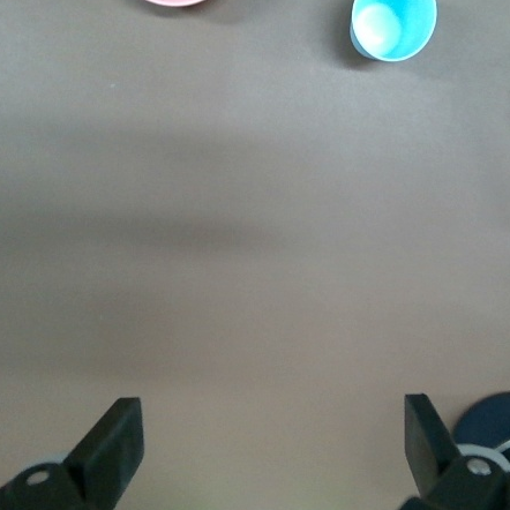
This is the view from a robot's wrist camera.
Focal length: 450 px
how far do the fingers have to go forward to get to the light-blue cup
(in m)
0.332 m
In this wrist-cam shot, is the light-blue cup right of the fingers? Reply YES or NO.
YES
